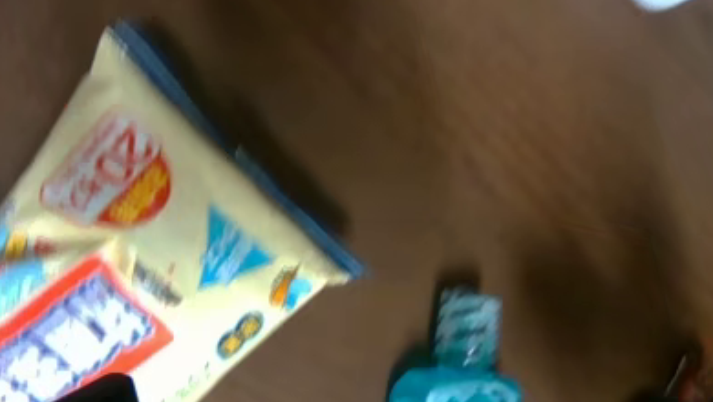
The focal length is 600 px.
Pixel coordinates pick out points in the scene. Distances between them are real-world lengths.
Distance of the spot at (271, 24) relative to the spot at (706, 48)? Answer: 37.3 cm.
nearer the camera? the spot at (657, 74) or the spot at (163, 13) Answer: The spot at (163, 13).
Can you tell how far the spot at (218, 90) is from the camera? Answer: 27.7 cm.
